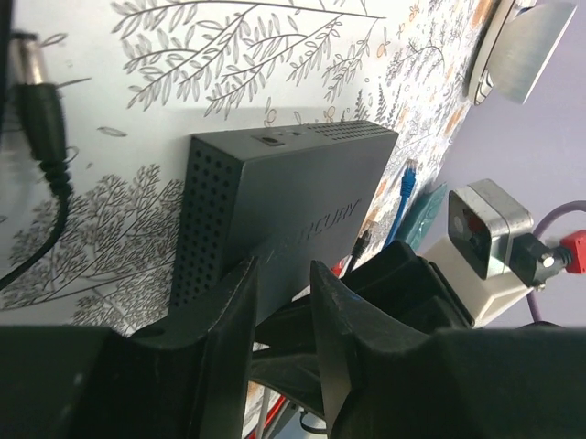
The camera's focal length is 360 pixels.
- estimated depth of the surface at x=493, y=301: 7.4 inches
- the surface at x=242, y=70 distance from lens: 5.1 inches
- the surface at x=487, y=201 depth estimate: 7.2 inches
- depth of the surface at x=82, y=15: 3.2 inches
- the surface at x=428, y=285 depth estimate: 8.1 inches
- camera range to the surface at x=344, y=293: 4.0 inches
- the surface at x=258, y=179 z distance from camera: 5.0 inches
- the surface at x=428, y=285 → the surface at x=258, y=179 length: 5.2 inches
